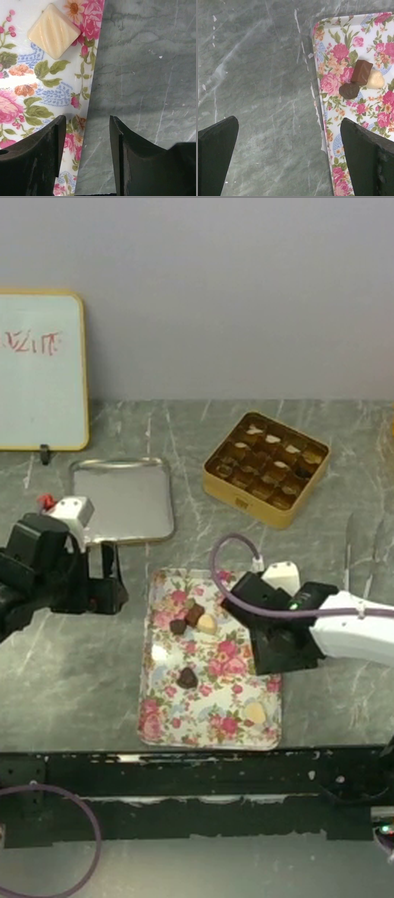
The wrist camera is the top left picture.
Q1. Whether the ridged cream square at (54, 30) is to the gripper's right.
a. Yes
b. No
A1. b

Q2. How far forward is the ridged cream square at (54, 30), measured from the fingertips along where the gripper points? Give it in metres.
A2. 0.019m

